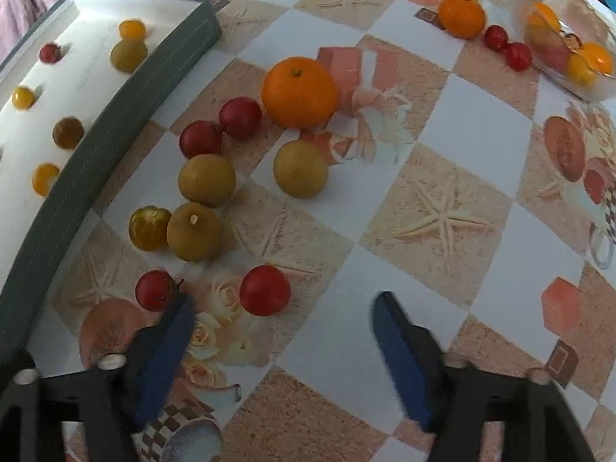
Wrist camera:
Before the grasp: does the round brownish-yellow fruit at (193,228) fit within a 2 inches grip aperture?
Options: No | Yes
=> Yes
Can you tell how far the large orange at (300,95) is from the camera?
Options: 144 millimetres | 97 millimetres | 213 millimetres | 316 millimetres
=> 144 millimetres
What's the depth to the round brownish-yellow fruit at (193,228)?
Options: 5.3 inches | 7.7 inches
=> 5.3 inches
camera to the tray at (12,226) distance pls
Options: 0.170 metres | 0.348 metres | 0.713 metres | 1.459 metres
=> 0.170 metres
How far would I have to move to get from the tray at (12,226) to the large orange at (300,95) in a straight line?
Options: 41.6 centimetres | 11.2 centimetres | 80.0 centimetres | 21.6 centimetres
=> 21.6 centimetres
